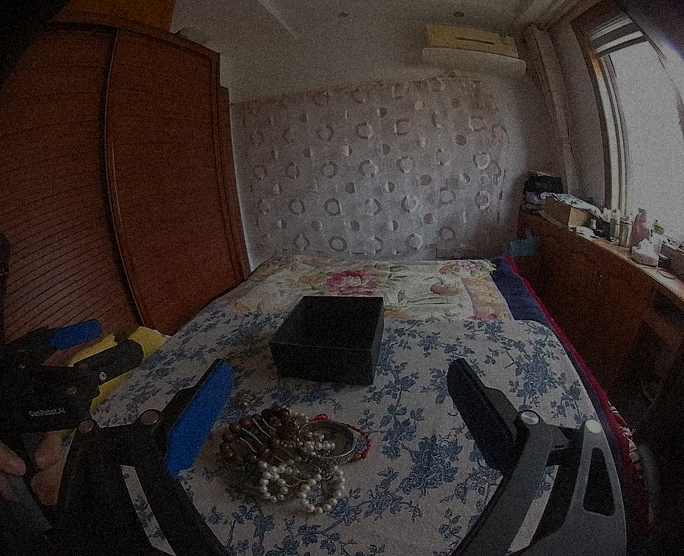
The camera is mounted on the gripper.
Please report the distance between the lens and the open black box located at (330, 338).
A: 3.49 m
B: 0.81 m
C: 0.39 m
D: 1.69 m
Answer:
C
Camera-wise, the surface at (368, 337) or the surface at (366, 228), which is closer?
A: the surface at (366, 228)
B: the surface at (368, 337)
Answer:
B
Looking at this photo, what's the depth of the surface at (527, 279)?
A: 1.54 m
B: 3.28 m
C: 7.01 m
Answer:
A
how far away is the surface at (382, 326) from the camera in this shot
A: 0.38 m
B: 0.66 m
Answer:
A
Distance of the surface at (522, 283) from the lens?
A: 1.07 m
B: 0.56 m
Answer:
A
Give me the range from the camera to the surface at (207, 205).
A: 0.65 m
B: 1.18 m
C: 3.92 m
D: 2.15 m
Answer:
B
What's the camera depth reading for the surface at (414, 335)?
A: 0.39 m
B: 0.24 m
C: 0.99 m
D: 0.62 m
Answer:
A
